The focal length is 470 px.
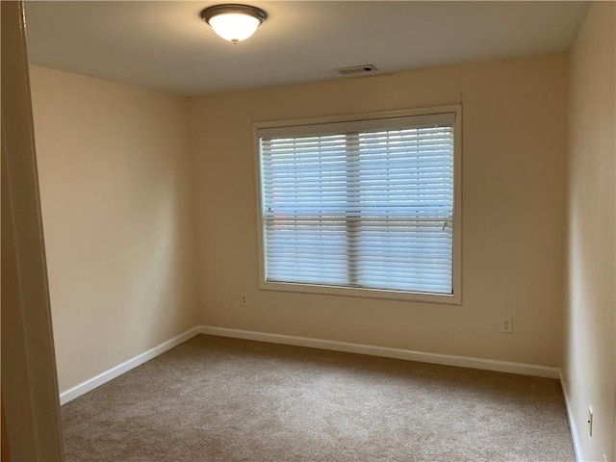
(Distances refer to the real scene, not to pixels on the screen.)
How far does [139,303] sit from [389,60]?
279 cm

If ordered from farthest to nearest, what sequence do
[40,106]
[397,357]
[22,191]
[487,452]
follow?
[397,357] > [40,106] > [487,452] > [22,191]

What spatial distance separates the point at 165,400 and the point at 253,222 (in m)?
1.73

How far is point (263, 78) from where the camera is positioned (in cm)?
376

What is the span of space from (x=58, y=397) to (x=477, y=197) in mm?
3360

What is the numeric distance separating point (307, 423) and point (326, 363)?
97 centimetres

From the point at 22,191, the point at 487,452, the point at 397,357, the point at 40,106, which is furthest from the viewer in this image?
the point at 397,357

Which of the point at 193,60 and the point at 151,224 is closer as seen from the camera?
the point at 193,60

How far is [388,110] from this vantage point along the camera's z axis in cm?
373

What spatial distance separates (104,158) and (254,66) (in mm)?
1357

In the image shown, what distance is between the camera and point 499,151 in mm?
3420

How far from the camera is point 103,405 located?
325cm

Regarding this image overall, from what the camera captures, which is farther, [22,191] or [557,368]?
[557,368]

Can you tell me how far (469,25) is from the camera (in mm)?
2555

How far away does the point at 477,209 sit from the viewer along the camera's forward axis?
139 inches

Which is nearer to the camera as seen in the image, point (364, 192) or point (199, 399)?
point (199, 399)

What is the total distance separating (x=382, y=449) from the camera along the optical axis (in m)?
2.62

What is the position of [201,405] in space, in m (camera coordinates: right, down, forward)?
(-0.72, 1.19, 3.21)

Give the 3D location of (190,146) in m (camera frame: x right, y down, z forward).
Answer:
(-1.14, -0.81, 4.54)

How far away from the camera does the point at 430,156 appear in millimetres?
3656

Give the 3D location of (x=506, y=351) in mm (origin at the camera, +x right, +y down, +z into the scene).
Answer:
(1505, 915, 3568)

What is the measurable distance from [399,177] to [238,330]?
2.13 meters

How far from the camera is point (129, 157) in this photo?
12.7 feet
